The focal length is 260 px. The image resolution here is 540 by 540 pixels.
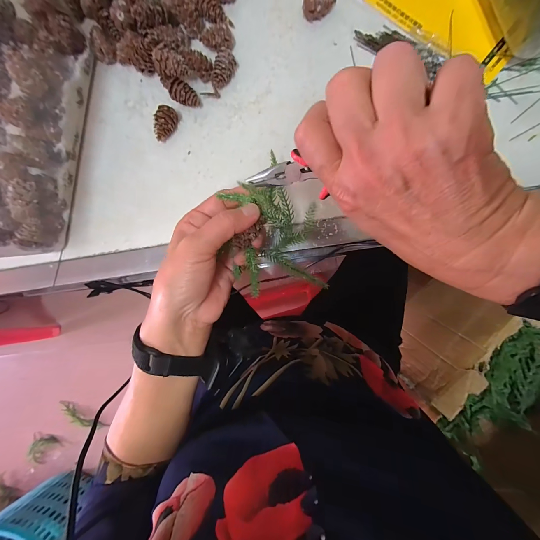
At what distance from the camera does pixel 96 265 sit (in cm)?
31.2

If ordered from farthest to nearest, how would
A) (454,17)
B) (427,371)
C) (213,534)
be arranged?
(427,371) > (454,17) > (213,534)

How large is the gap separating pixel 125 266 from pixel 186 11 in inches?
11.26

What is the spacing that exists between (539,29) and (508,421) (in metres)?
1.153

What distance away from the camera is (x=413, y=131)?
0.113 meters

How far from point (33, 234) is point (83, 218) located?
0.187 feet

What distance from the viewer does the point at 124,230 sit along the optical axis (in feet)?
1.013

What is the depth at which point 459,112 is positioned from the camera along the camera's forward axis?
0.104 meters

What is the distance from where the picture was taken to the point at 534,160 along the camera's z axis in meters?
0.273

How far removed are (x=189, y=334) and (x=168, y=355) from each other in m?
0.024

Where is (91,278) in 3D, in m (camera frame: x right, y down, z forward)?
(-0.219, 0.010, 0.315)

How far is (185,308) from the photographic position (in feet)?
0.641

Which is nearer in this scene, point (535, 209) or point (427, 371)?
point (535, 209)

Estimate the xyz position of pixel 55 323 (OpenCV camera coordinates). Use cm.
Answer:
(-92.3, 23.2, 110.7)

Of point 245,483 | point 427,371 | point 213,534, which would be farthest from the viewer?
point 427,371

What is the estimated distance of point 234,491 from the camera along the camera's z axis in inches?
7.16

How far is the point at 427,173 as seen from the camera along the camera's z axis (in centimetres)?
11.6

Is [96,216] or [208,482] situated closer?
[208,482]

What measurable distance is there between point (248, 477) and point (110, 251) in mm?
276

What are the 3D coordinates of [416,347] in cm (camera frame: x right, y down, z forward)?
(37.8, 20.1, 66.2)

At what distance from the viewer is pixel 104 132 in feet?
1.003

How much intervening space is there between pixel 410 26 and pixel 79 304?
136.2 centimetres
